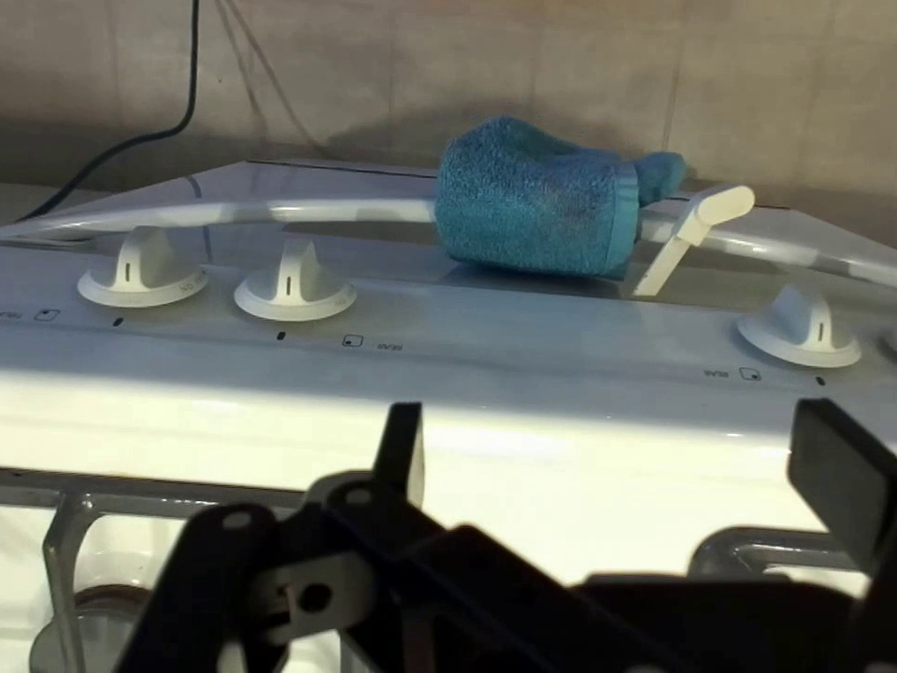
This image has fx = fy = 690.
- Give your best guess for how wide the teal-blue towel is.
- ~117 mm
